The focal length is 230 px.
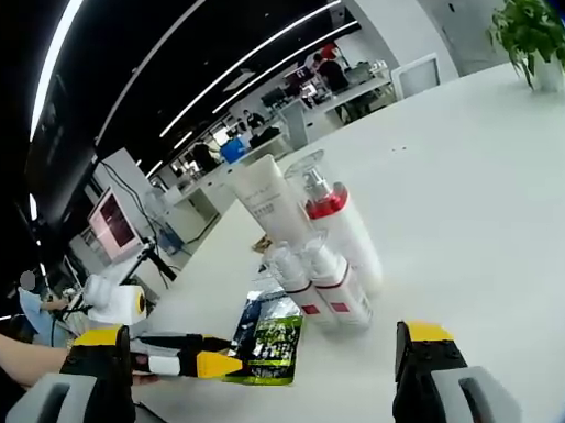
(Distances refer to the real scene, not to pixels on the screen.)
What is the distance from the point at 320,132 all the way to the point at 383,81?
934 mm

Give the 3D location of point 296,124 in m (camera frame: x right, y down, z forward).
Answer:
(0.143, -0.840, 2.143)

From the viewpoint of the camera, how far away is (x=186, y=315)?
43.3 centimetres

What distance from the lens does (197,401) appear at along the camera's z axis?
0.219 meters

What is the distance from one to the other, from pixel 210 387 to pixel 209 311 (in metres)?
0.180

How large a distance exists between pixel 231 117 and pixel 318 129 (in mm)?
3743

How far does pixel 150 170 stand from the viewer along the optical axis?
488.6cm

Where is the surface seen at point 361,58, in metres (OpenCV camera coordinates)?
(2.037, -3.818, 4.662)

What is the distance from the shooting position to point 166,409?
219mm

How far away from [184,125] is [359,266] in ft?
18.644

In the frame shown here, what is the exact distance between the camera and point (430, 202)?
0.303 m

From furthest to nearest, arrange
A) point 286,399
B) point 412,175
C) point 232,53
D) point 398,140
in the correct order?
point 232,53 → point 398,140 → point 412,175 → point 286,399

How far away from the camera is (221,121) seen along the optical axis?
5.268m

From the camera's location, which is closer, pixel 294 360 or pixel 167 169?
pixel 294 360

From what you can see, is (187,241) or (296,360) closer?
(296,360)

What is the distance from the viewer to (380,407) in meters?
0.129

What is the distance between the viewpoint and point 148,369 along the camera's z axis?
0.172 meters

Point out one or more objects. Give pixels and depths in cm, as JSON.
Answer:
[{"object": "tube", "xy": [270, 197], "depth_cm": 22.8}, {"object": "small bottles", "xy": [320, 285], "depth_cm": 18.6}, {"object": "sachet", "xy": [270, 340], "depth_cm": 26.3}]
